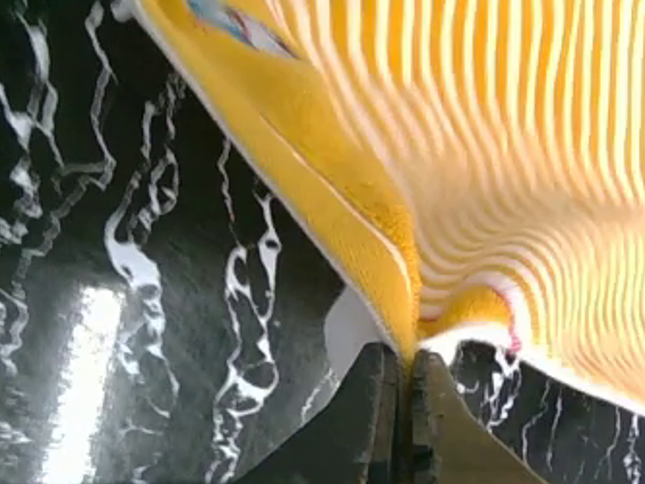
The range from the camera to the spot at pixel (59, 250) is thirty-two centimetres.
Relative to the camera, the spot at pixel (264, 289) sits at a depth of thirty-six centimetres.
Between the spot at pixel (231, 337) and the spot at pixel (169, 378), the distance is three centimetres.
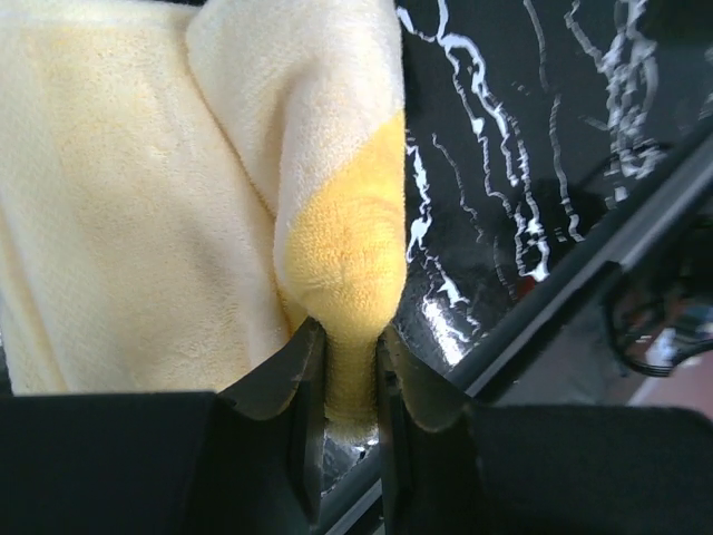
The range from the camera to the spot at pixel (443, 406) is seven centimetres.
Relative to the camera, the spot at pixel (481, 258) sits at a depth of twenty-two centimetres.
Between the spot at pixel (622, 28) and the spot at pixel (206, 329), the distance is twenty-seven centimetres.
